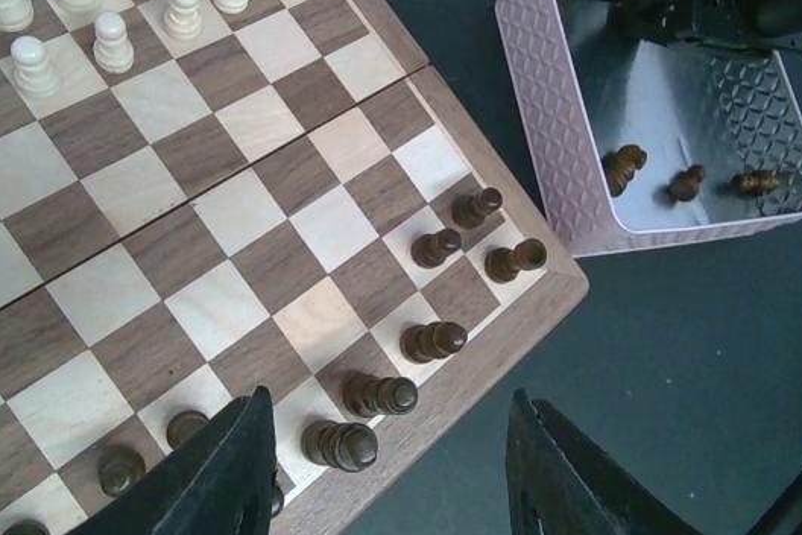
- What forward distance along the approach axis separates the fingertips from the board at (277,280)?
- 142 mm forward.
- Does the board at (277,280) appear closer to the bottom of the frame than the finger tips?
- No.
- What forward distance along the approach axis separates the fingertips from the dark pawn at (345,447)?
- 71 mm forward.
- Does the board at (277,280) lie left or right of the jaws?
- Left, that's it.
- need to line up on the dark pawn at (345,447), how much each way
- That's 16 mm left and 79 mm down.
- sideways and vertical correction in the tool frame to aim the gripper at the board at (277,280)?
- Go 50 mm left and 58 mm down.
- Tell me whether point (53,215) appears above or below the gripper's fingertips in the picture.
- Point (53,215) appears above the gripper's fingertips in the picture.
